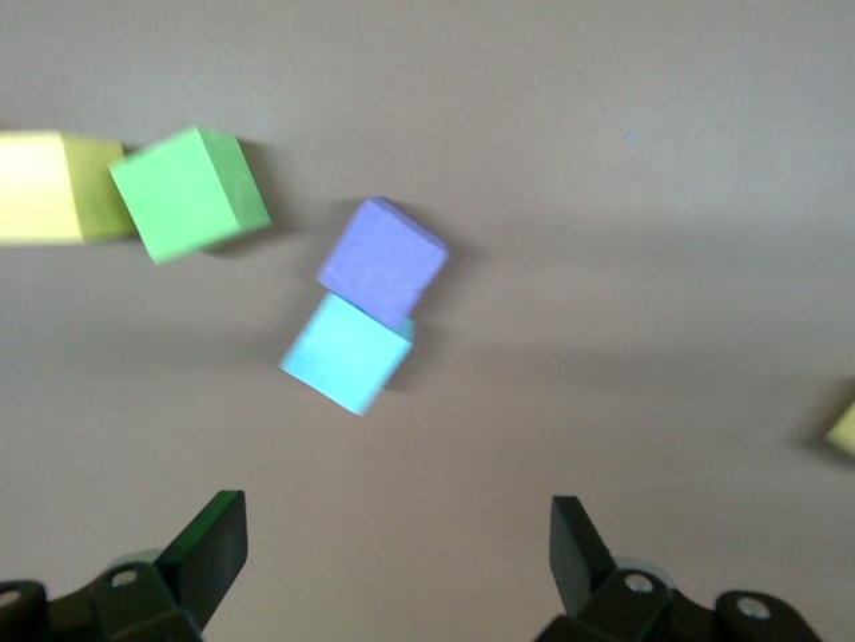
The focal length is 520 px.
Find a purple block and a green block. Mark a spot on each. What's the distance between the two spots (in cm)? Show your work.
Purple block: pixel (384, 257), depth ≈ 31.5 cm
Green block: pixel (189, 191), depth ≈ 30.2 cm
Offset across the image ≈ 11.9 cm
Depth offset = 31.5 - 30.2 = 1.3 cm
Straight-line distance = sqrt(offset across the image^2 + depth offset^2) = sqrt(11.9^2 + 1.3^2) = 12.0 cm
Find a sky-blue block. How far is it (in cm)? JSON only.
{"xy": [344, 352], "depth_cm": 33.0}
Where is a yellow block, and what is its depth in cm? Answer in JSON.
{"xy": [46, 186], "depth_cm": 30.2}
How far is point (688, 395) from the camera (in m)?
0.40
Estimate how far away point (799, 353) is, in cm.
39.4
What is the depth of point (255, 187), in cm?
35.5
